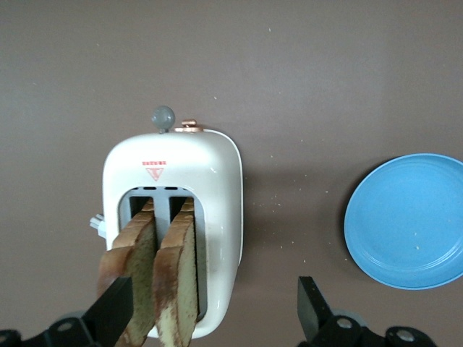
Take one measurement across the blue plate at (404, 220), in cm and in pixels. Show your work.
Actual size ≈ 19.5 cm
Opposite edges: (403, 156), (403, 288)
Apparent size = 288 − 156 = 132 px
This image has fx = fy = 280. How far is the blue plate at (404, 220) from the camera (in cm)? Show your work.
Depth = focal length × actual size ÷ apparent size = 280 × 19.5 ÷ 132 = 41.4 cm
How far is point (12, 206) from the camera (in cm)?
47.3
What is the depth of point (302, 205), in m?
0.42
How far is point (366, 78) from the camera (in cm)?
38.6
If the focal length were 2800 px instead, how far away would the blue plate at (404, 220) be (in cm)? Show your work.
Depth = focal length × actual size ÷ apparent size = 2800 × 19.5 ÷ 132 = 413.6 cm
